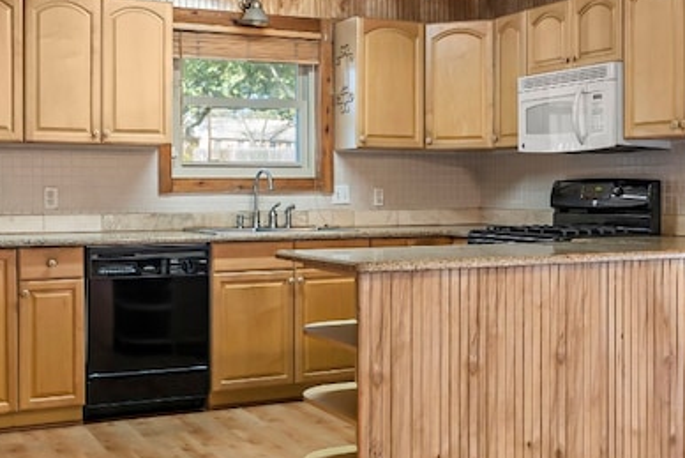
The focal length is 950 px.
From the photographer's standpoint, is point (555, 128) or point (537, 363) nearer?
point (537, 363)

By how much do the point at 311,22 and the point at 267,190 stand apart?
1.04 m

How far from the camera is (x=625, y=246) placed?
3792 mm

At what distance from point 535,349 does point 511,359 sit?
0.11m

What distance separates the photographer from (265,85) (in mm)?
5687

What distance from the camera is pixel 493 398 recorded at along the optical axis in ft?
10.9

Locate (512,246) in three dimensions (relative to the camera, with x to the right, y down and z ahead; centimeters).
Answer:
(67, 7, 373)

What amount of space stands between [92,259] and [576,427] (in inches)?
93.0

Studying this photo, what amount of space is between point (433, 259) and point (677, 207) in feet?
6.50

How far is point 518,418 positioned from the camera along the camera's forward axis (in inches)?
133

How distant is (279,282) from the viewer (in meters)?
4.95

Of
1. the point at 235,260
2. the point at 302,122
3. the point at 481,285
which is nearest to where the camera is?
the point at 481,285

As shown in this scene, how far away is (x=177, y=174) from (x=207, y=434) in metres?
1.63

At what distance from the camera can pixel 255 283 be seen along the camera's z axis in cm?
490

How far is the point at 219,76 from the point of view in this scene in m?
5.55

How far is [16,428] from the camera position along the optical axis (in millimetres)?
4494

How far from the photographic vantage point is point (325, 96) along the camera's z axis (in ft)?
18.7

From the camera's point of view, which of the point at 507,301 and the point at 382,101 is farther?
the point at 382,101

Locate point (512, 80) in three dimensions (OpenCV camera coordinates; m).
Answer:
(0.95, -0.83, 5.28)

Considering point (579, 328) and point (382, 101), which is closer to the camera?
point (579, 328)

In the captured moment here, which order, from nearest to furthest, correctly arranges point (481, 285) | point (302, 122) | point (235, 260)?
1. point (481, 285)
2. point (235, 260)
3. point (302, 122)

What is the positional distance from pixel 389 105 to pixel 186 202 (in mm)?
1298

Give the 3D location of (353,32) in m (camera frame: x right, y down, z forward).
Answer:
(0.07, -1.14, 5.45)
